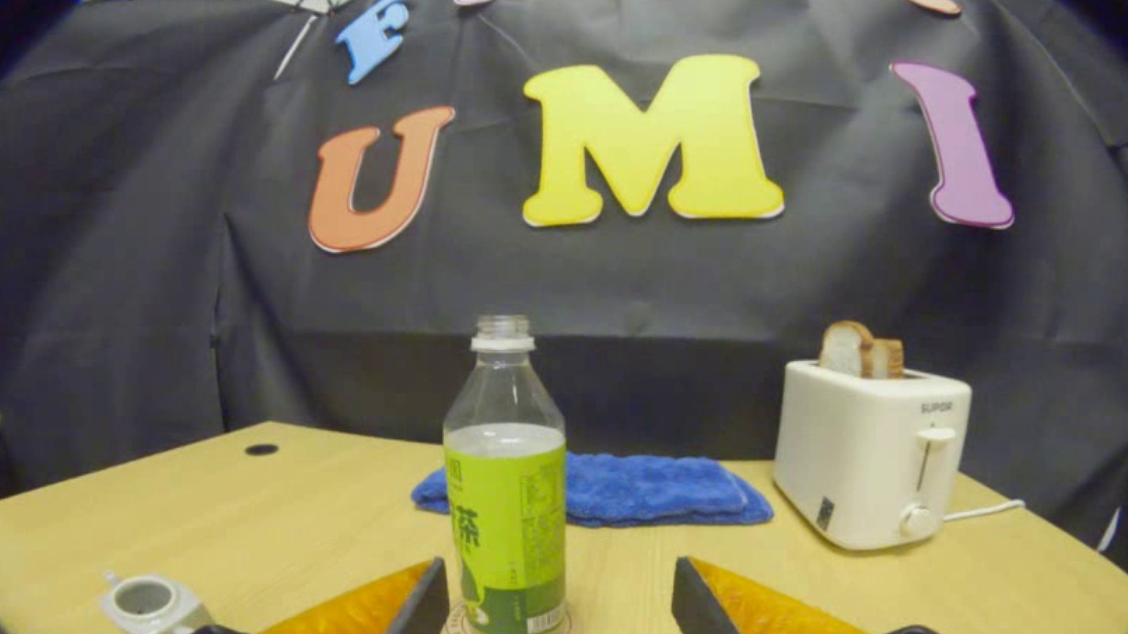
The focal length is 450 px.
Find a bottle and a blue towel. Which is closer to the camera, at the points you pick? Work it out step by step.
Bottle: at (503, 424), depth ≈ 21.4 cm
Blue towel: at (634, 490), depth ≈ 45.2 cm
Compare the depths: 21.4 < 45.2
Closer: bottle
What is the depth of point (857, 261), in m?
0.464
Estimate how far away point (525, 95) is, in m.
0.616
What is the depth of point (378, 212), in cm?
73.2
